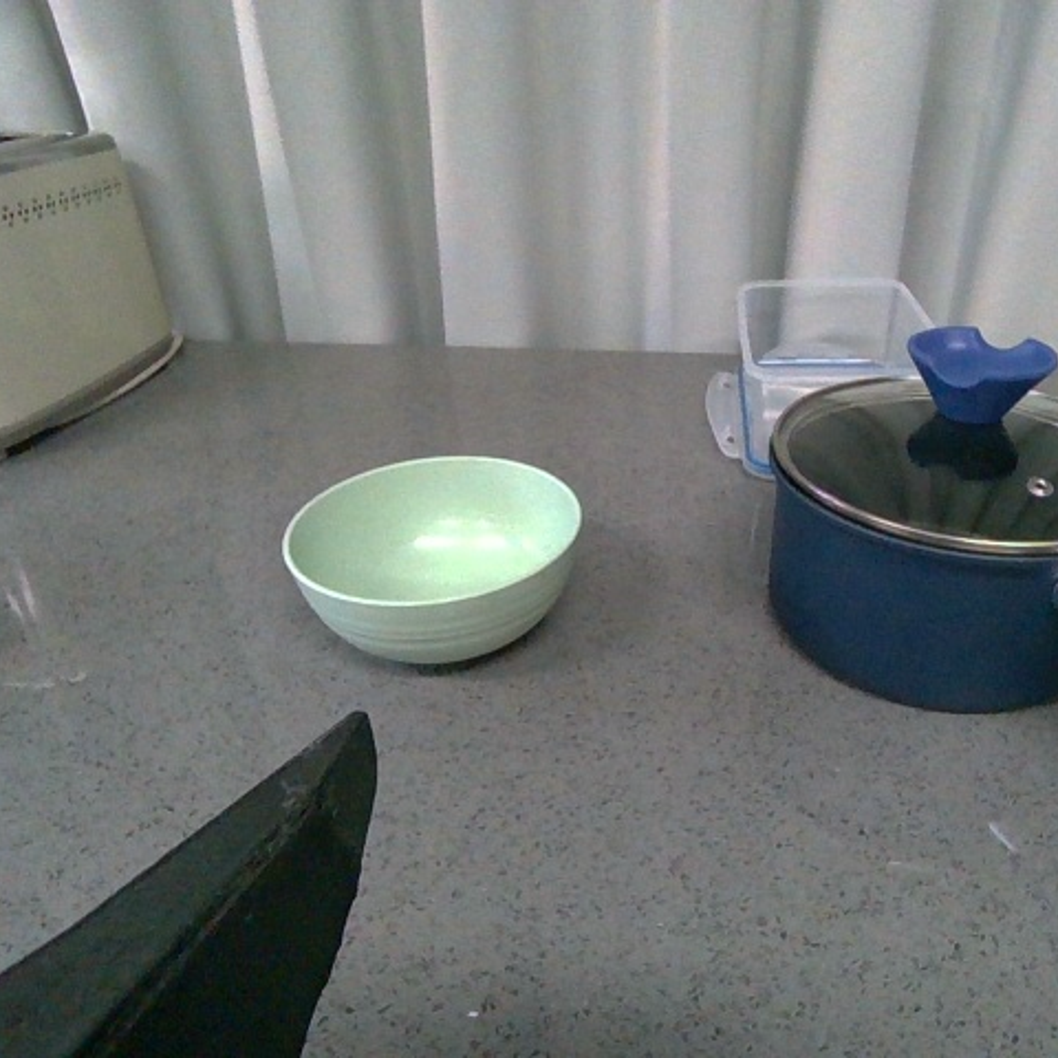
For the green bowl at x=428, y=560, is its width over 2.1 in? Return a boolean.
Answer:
True
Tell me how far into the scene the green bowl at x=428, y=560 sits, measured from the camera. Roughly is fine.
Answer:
Approximately 46 cm
